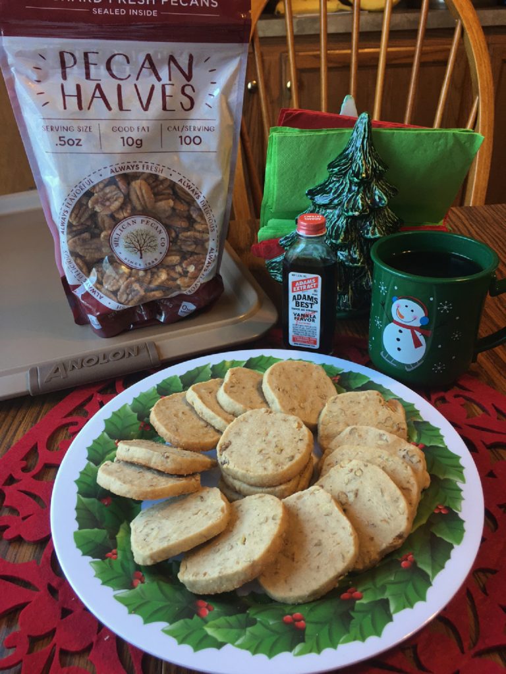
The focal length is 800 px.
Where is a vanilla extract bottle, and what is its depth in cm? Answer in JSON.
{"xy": [309, 288], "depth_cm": 55.1}
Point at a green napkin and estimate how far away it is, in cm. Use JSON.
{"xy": [402, 153], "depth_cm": 58.5}
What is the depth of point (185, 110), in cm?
56.1
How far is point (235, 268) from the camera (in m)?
0.676
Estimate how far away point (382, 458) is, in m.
0.470
